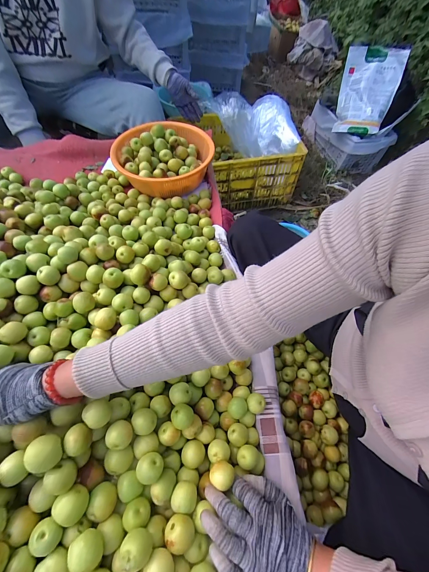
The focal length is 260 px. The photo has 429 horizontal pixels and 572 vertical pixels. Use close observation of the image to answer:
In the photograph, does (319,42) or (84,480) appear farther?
(319,42)

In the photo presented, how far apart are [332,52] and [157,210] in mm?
2117

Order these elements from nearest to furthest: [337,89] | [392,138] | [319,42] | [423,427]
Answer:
[423,427] → [392,138] → [337,89] → [319,42]

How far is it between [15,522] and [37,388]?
0.15 m

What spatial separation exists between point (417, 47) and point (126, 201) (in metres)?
1.79

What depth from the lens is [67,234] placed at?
52.6 cm

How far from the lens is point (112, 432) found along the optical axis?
34.2 cm

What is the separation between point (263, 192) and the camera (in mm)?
1130

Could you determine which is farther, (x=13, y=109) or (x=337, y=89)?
(x=337, y=89)

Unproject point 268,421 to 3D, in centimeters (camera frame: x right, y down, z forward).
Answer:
(9.0, 22.2, 43.1)

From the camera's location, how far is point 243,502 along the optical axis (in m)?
0.34

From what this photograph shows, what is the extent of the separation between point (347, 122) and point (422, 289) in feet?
4.81

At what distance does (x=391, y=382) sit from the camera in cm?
22.0

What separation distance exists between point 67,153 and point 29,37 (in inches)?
19.52

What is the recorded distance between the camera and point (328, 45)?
1733 mm

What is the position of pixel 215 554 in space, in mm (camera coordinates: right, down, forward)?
(2, 308, 309)

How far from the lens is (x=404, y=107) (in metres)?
1.24

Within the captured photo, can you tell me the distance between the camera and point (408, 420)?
213 millimetres

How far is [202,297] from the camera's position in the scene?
0.31 meters

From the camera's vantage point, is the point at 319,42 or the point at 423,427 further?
the point at 319,42

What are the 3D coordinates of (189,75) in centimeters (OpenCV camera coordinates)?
(-15.0, -126.8, 148.7)

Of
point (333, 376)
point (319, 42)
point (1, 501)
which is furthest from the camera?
point (319, 42)

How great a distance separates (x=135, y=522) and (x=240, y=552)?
4.96 inches
